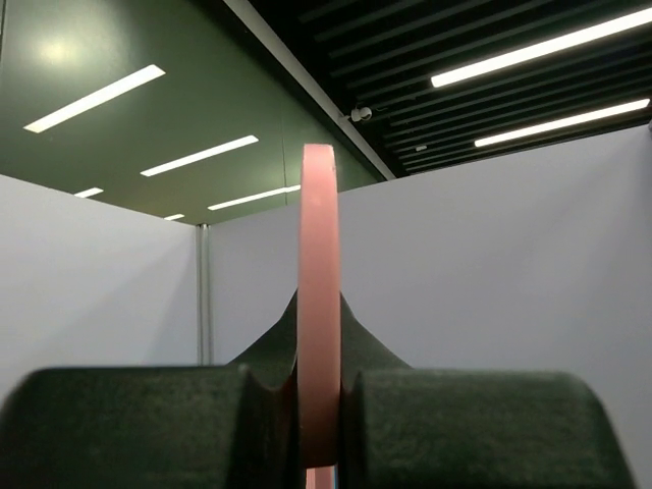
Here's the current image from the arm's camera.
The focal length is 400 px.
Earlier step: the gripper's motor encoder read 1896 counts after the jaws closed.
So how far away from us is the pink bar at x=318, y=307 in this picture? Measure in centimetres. 7.7 centimeters.
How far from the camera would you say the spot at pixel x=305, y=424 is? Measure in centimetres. 7.3 centimeters.
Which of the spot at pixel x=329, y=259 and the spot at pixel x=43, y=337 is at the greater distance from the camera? The spot at pixel x=43, y=337.
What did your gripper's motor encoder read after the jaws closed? The encoder read 1896 counts.
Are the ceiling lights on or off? The ceiling lights are on.
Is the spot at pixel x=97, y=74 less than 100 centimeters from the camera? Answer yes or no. No.
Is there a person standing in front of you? No, nobody is in view.
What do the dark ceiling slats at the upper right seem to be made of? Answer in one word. Metal
